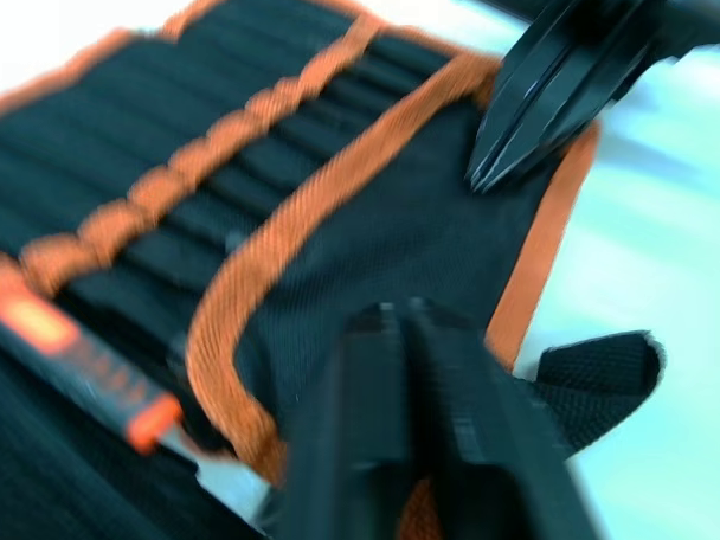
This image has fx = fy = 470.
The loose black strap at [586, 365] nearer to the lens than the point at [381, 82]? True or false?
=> true
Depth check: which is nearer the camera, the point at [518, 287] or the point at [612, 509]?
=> The point at [612, 509] is nearer.
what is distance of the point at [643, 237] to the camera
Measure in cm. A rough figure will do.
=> Maybe 14cm.
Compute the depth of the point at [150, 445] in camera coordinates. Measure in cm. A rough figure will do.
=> 9cm from the camera.
